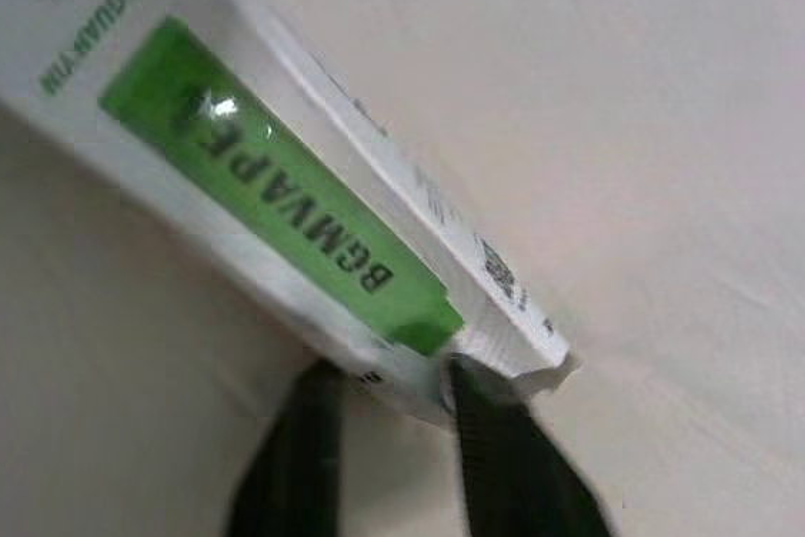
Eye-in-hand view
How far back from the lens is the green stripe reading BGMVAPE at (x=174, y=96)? 6.6 cm
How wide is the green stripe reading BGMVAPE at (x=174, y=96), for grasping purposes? 1.2 cm
